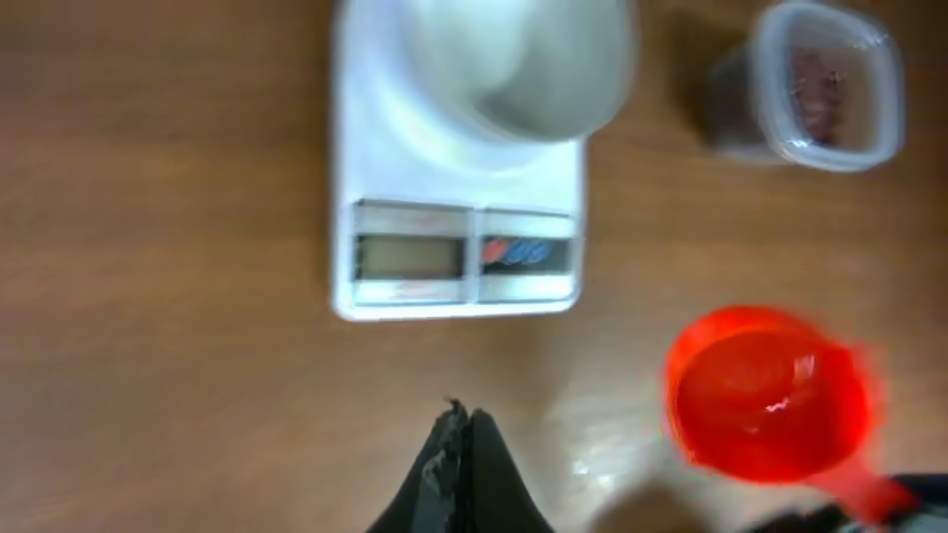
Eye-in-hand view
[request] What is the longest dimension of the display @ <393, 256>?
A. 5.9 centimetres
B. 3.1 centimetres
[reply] A
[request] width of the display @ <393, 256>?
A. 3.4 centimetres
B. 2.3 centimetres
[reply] B
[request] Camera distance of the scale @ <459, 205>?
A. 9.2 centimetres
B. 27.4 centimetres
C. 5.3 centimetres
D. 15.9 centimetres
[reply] B
